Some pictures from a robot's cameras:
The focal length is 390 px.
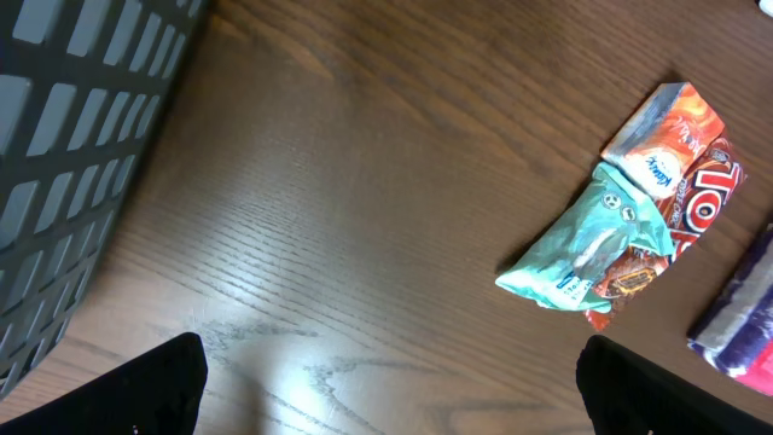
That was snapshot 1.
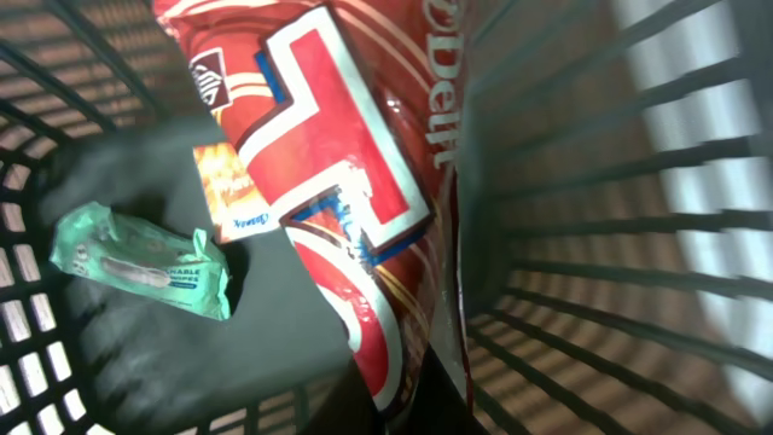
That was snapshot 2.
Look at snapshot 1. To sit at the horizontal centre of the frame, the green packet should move left.
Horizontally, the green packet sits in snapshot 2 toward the left.
